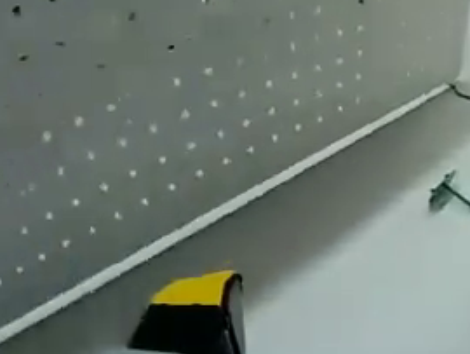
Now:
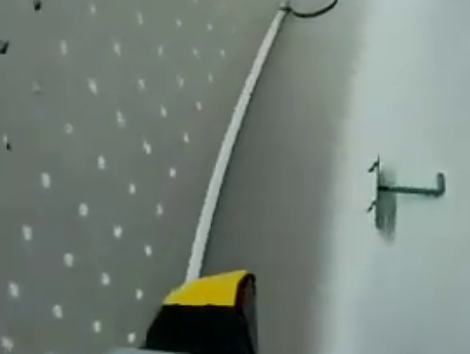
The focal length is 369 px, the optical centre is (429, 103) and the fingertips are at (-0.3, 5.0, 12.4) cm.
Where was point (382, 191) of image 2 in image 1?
[445, 188]
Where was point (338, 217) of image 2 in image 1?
[407, 190]
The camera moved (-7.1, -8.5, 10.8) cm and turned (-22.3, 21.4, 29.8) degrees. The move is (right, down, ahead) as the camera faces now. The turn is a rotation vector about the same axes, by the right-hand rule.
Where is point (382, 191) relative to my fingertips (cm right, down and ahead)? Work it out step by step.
In image 1: (445, 188)
Lens distortion: small
With the camera's turn undone = (445, 188) rotated by (22.3, -21.4, -29.8) degrees = (312, 65)
Shift in y = 65 − 191 = -126 px
Pixels from centre = 65 − 103 = -38 px
Depth = (focal length × move down − pixels from centre × move ahead) / shift = (369 × (-8.5) − (-38) × 10.8) / (-126) = (-3136.5 − (-410.4)) / (-126) = -2726.1 / (-126) = 21.6 cm
Right of the camera = (x − centre x) × depth / focal length = (382 − 429) × 21.6 / 369 = -2.8 cm
Down from the camera = (y − centre y) × depth / focal length = (191 − 103) × 21.6 / 369 = 5.2 cm
Offset = (right, down, depth) − fingertips = (-2.8, 5.2, 21.6) − (-0.3, 5.0, 12.4) = (-2.5, 0.2, 9.2) cm
Is that point where the fingertips would close? no
